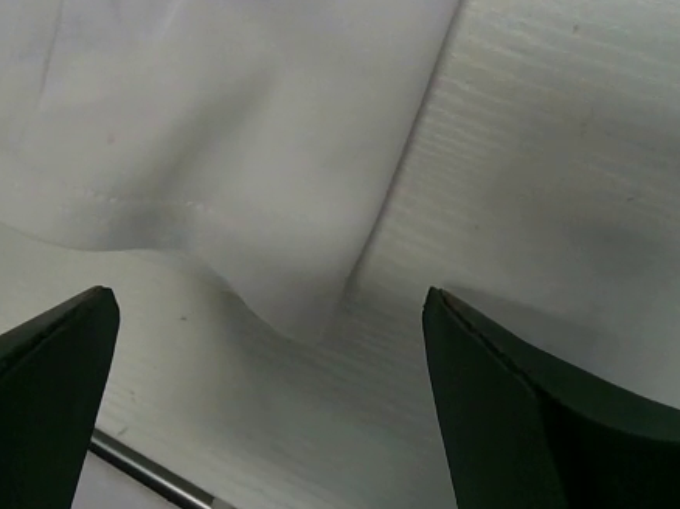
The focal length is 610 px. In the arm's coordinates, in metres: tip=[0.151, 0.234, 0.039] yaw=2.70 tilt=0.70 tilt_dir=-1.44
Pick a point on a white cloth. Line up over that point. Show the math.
White cloth: at (148, 48)
Going straight down, the gripper lands at: (312, 267)
Gap right in the image: about -0.051 m
Gap up in the image: about 0.059 m
Image right, in the arm's axes = (cos(yaw), sin(yaw)) = (cos(2.70), sin(2.70)) = (-0.904, 0.427)
Image up, in the arm's axes = (-sin(yaw), cos(yaw)) = (-0.427, -0.904)
Move = gap right * image right + gap up * image up = -0.051 * (-0.904, 0.427) + 0.059 * (-0.427, -0.904) = (0.021, -0.075) m
Goal = tip + move = (0.151, 0.234) + (0.021, -0.075) = (0.172, 0.159) m
Distance to move = sqrt(0.021^2 + (-0.075)^2) = 0.078 m
Lined up before the move (within 0.02 m)? 0.078 >= 0.02, so no
